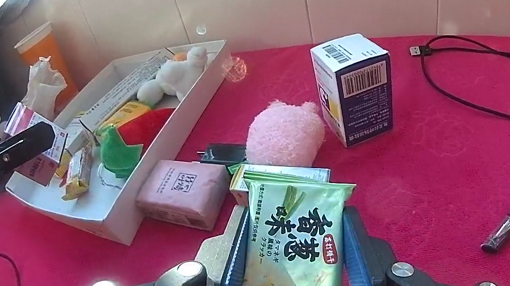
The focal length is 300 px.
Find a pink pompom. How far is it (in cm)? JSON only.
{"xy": [286, 133], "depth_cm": 22.7}
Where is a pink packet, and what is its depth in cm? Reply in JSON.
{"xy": [180, 190], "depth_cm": 22.0}
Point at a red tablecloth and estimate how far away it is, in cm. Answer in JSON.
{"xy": [466, 166], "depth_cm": 21.8}
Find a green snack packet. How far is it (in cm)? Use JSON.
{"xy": [293, 272], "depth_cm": 10.0}
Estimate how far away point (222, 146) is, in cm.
26.2
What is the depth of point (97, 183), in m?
0.284
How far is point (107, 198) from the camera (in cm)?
26.4
